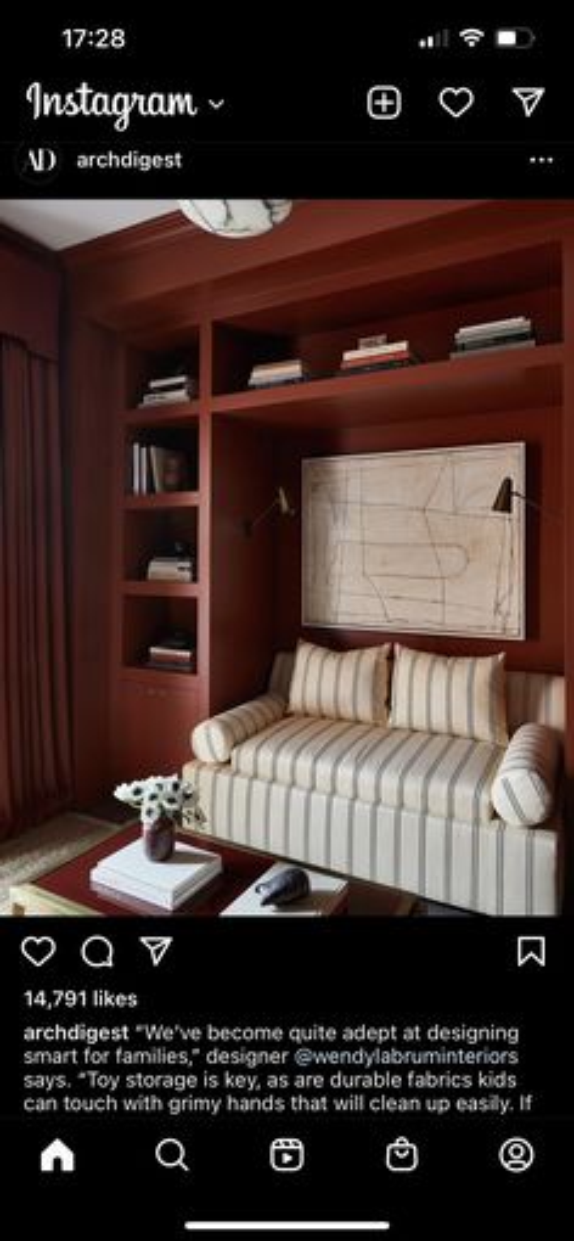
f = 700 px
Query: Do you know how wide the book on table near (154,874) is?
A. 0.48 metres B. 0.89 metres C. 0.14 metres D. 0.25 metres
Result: D. 0.25 metres
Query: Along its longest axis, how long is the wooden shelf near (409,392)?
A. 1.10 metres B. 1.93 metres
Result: B. 1.93 metres
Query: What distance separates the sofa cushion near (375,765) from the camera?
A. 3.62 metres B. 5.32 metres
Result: A. 3.62 metres
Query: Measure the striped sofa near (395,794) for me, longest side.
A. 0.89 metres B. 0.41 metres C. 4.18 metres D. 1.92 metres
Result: D. 1.92 metres
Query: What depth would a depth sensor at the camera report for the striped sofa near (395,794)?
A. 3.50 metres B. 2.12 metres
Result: A. 3.50 metres
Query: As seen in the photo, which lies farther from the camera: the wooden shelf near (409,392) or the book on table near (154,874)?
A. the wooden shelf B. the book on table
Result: A. the wooden shelf
